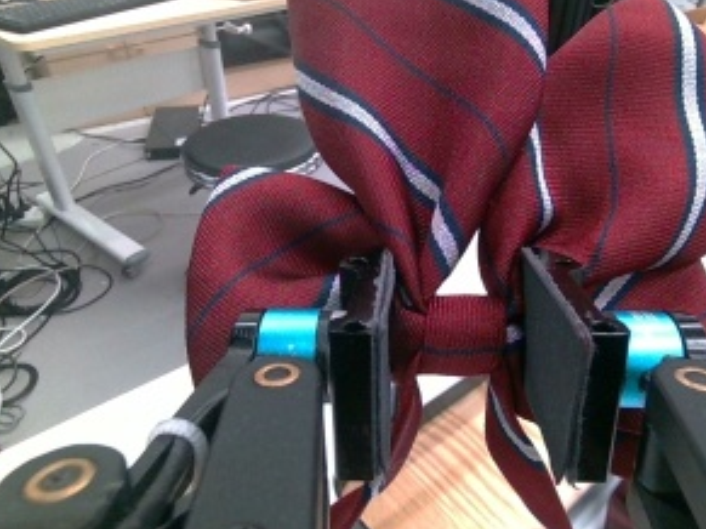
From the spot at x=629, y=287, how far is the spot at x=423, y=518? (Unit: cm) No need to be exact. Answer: About 23 centimeters, straight-line.
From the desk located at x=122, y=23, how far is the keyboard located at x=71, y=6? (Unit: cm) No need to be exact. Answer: About 13 centimeters, straight-line.
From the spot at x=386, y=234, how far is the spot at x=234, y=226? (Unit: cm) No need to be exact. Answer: About 3 centimeters, straight-line.
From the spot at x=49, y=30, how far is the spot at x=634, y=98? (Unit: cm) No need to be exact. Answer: About 129 centimeters, straight-line.
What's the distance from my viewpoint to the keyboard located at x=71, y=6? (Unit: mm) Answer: It's about 1206 millimeters away.
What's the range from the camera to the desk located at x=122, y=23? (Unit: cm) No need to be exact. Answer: Depth: 118 centimeters.
